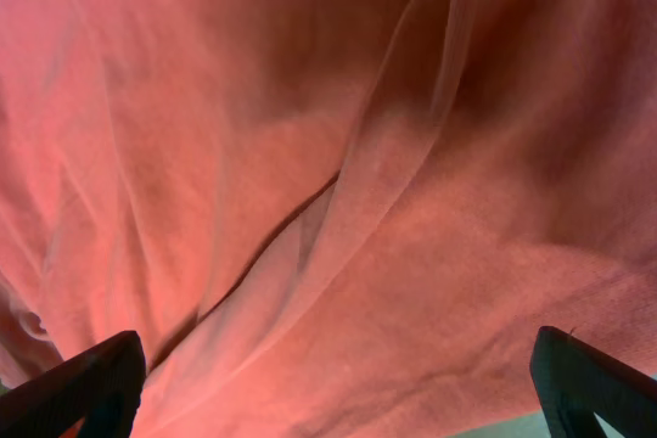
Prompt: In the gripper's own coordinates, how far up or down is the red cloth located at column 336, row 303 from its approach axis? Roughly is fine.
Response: down 3 cm

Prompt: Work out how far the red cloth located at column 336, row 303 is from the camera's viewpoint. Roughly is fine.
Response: 17 cm

